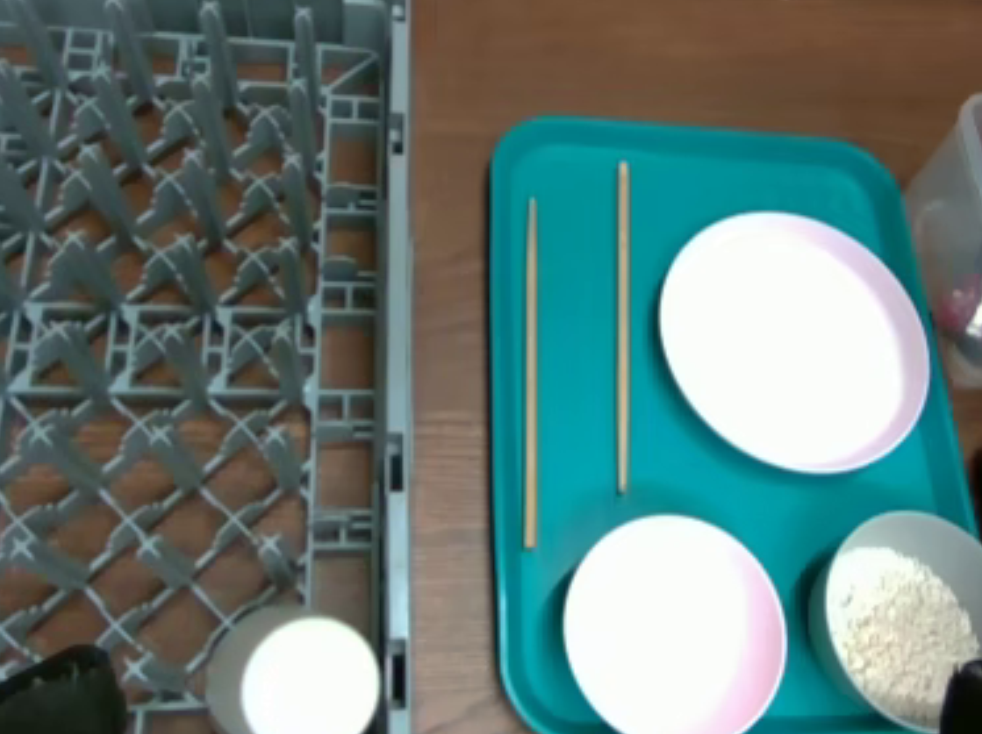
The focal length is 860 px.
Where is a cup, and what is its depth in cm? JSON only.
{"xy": [296, 666], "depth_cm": 34.9}
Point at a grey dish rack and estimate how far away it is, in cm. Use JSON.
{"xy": [48, 122], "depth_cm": 53.3}
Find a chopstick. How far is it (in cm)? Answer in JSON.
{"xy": [527, 230], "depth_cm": 56.9}
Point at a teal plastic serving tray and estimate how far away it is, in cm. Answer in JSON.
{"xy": [709, 174], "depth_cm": 61.6}
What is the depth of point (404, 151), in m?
0.461
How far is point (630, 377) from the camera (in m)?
0.544
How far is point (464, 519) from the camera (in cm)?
49.6
